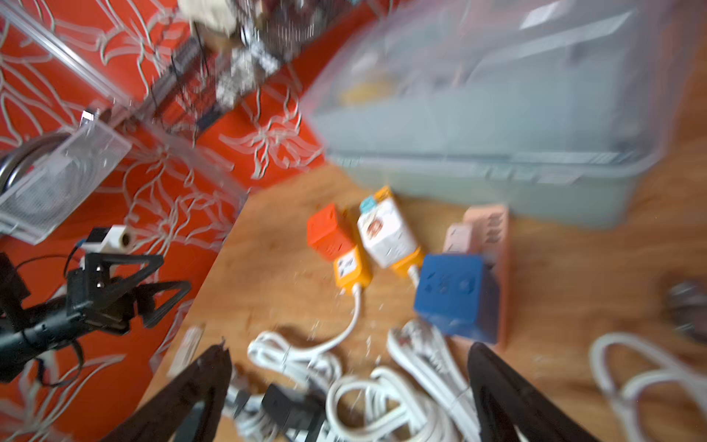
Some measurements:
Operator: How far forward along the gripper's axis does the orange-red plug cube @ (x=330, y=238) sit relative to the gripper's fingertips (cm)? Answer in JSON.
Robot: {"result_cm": 28.6}
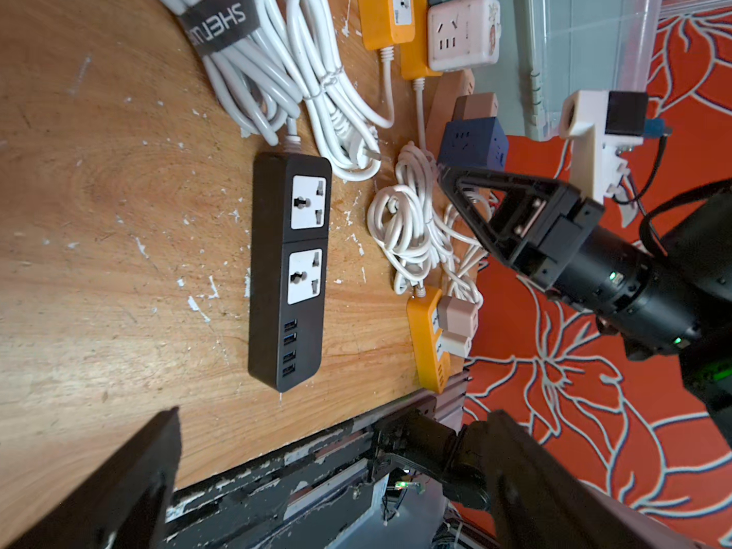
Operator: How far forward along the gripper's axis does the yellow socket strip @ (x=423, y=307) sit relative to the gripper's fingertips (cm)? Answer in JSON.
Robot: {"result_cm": 28.8}
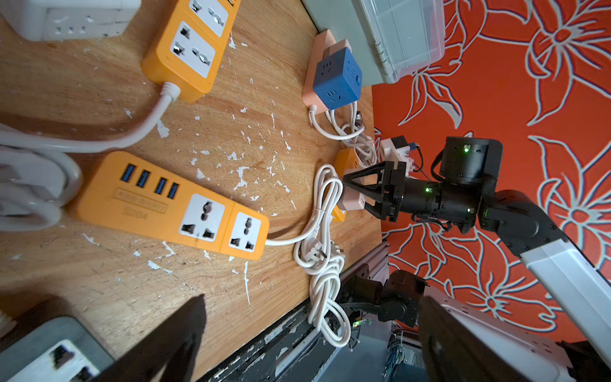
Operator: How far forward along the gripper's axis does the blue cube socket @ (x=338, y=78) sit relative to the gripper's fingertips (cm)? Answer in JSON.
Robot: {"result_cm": 29.9}
